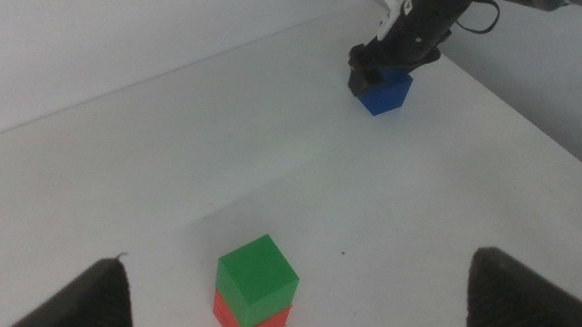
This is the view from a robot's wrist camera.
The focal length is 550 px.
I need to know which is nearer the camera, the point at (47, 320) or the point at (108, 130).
the point at (47, 320)

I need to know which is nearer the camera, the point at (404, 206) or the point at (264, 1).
the point at (404, 206)

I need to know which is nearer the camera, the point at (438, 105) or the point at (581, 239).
the point at (581, 239)

